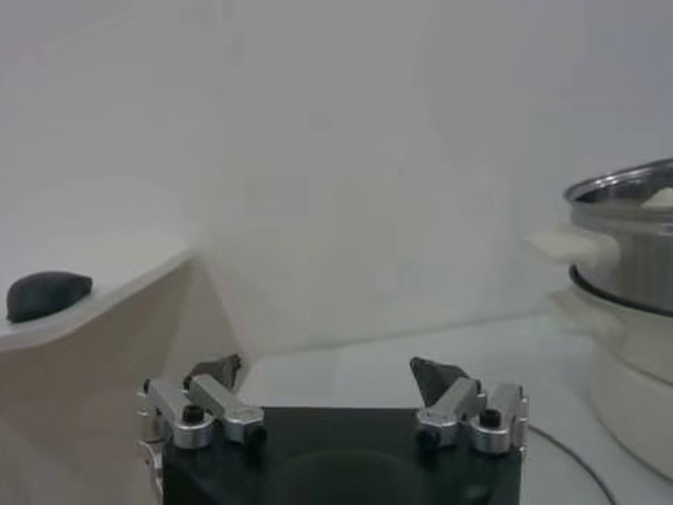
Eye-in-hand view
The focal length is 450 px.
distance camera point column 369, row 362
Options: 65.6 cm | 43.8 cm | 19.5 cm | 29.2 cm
65.6 cm

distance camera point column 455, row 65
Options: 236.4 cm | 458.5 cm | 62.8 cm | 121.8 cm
62.8 cm

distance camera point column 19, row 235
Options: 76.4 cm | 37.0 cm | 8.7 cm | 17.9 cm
76.4 cm

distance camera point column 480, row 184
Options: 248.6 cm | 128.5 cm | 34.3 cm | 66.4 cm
66.4 cm

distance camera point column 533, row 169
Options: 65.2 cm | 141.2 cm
65.2 cm

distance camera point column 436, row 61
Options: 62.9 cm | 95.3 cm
62.9 cm

